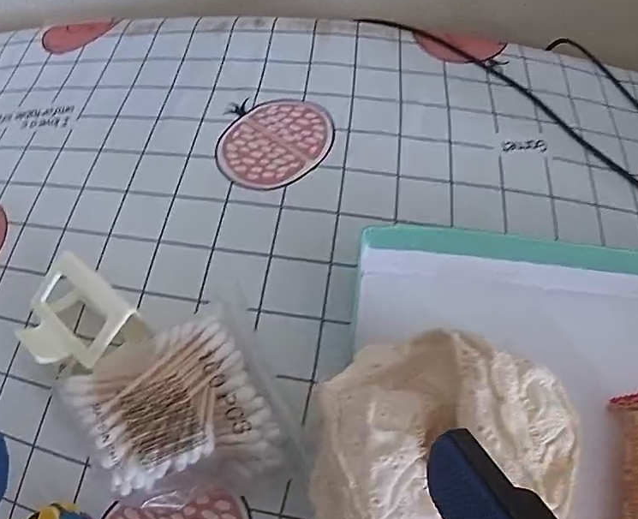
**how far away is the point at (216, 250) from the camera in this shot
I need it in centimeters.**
Looks like 25.4 centimeters.

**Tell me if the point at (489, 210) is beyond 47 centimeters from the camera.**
no

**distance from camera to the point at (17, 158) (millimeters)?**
294 millimeters or so.

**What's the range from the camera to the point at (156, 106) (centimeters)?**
30.9 centimeters.

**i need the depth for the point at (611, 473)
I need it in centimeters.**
Somewhere near 19.1 centimeters.

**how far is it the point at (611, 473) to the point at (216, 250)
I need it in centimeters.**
Straight line: 21.4 centimeters.

